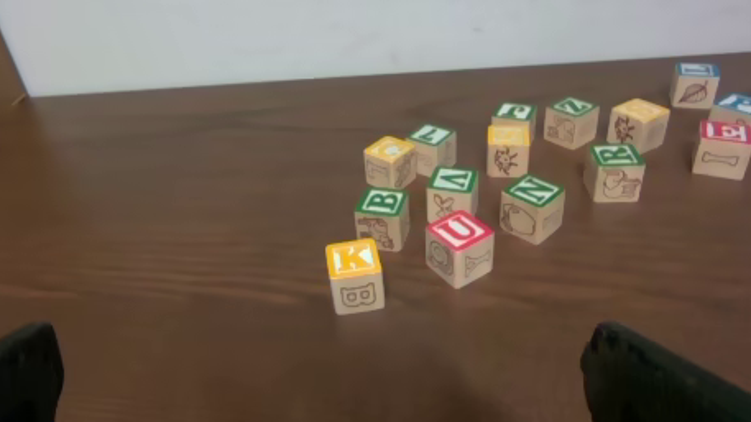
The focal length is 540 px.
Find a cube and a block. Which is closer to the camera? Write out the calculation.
Cube: pixel (615, 166), depth ≈ 35.4 cm
Block: pixel (462, 238), depth ≈ 31.2 cm
Comparison: 31.2 < 35.4
Closer: block
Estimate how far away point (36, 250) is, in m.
0.410
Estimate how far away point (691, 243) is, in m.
0.325
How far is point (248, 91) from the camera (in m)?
0.626
